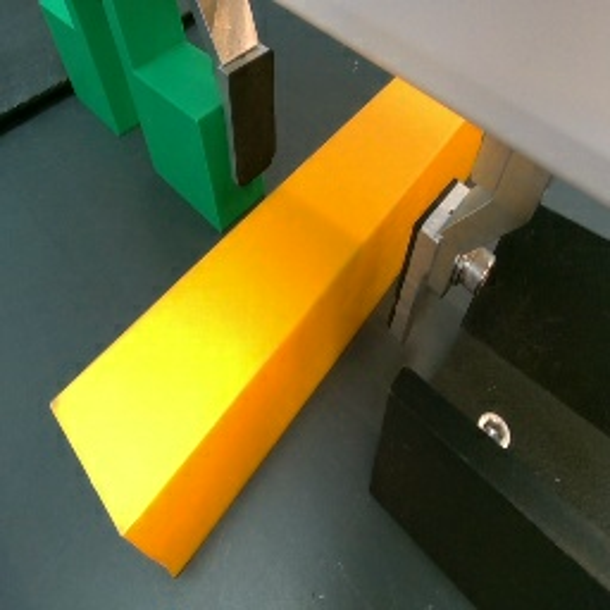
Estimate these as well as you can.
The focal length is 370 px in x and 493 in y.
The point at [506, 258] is 1.0 in above the table.
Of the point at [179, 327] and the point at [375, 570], the point at [179, 327] is higher.
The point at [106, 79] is 1.0 in above the table.
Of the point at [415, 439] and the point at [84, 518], the point at [415, 439] is higher.
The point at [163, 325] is 1.4 in above the table.
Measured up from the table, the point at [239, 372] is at 1.4 in.
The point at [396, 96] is 1.4 in above the table.
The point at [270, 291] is 1.4 in above the table.
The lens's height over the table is 4.7 in.
